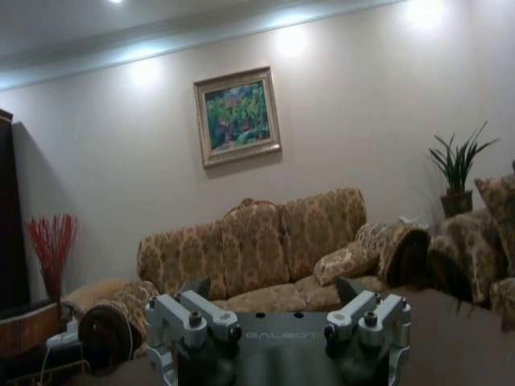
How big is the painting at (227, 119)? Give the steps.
Real size ≈ 78.7 cm
Edges: (199, 124), (276, 112)
Apparent size = √((276 - 199)² + (124 - 112)²) = 78 px
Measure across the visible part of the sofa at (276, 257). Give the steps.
Real size ≈ 255.4 cm
Edges: (70, 305), (415, 225)
Apparent size = √((415 - 70)² + (305 - 225)²) = 354 px
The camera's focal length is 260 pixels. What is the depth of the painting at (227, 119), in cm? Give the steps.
Depth = focal length × real size / apparent size = 260 × 78.7 / 78 = 262.3 cm
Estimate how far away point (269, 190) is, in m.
2.635
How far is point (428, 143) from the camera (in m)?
2.694
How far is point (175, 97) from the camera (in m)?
2.659
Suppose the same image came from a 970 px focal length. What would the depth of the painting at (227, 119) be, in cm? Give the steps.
Depth = focal length × real size / apparent size = 970 × 78.7 / 78 = 978.7 cm
